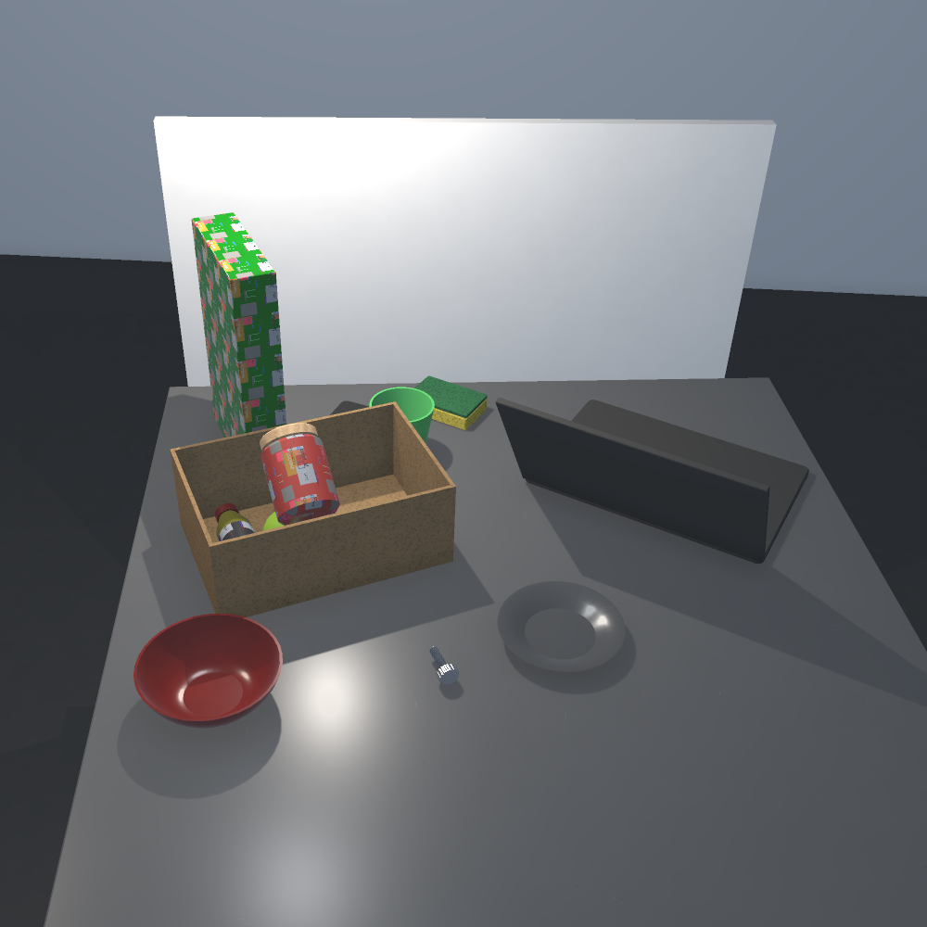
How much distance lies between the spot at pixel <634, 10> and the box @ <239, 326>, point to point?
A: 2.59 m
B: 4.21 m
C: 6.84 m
A
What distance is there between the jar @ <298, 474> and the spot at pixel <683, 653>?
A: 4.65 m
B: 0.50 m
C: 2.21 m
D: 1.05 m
B
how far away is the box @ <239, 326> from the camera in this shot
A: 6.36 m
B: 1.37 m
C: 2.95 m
B
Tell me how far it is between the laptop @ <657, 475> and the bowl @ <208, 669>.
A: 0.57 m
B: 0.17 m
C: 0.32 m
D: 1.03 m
A
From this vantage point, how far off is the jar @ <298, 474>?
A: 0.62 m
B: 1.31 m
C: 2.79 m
B
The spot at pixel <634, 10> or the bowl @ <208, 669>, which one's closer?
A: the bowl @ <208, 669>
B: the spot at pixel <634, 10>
A
